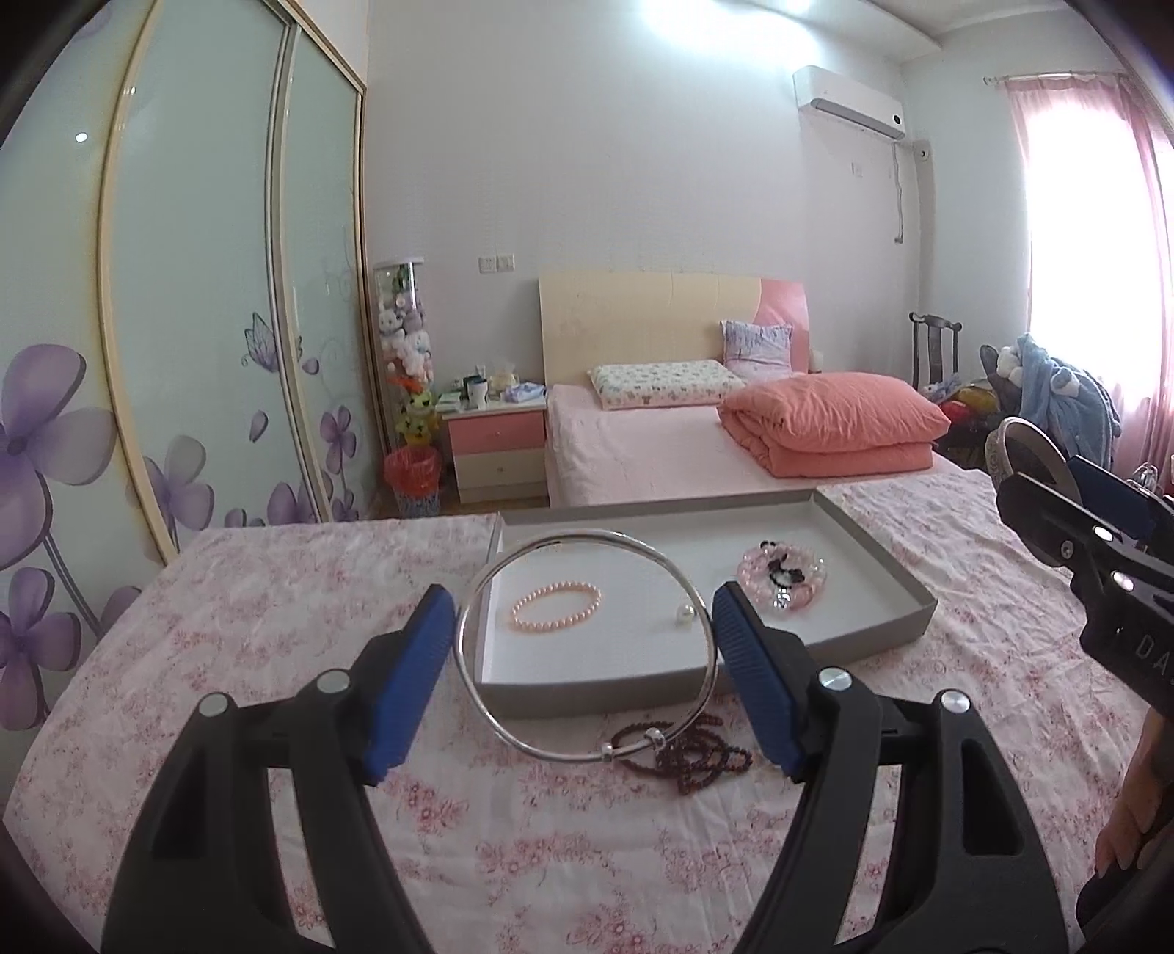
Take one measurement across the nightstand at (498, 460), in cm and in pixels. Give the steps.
Actual span ≈ 46.7 cm
Opposite edges: (493, 400), (502, 499)
Span in pixels = √((502 - 493)² + (499 - 400)²) = 99 px
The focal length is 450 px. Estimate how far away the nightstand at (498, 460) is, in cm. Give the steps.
Depth = focal length · actual span / span in pixels = 450 · 46.7 / 99 = 212.3 cm
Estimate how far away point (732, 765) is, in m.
0.20
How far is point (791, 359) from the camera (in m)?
2.24
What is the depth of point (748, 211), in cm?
204.8
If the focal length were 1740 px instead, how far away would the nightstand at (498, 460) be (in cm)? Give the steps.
Depth = focal length · actual span / span in pixels = 1740 · 46.7 / 99 = 820.8 cm
